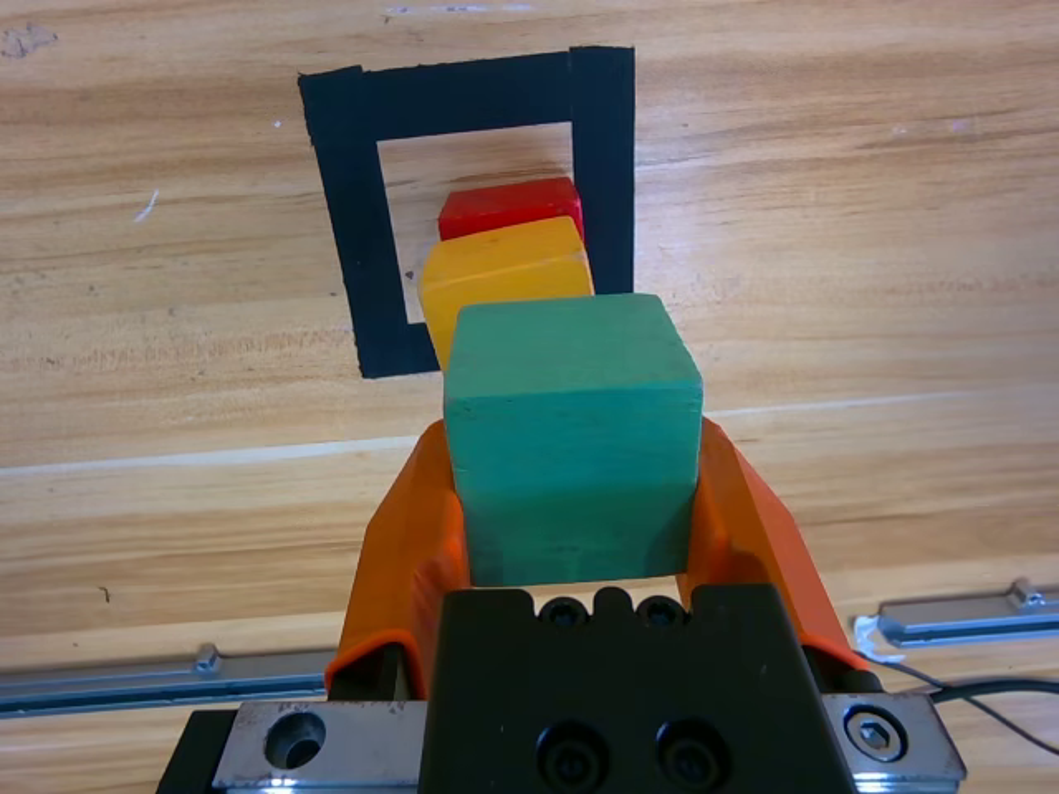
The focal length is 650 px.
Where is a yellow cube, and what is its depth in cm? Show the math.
Pixel: (535, 260)
Endpoints: (424, 314), (578, 236)
Size in pixels = √((578 - 424)² + (314 - 236)²) = 173 px
Real size ≈ 4.1 cm
Distance = focal length · real size / size in pixels = 650 · 4.1 / 173 = 15.4 cm
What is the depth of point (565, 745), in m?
0.065
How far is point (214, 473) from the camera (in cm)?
26.5
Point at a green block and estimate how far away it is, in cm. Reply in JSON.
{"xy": [571, 392], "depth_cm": 9.8}
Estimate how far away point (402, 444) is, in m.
0.261
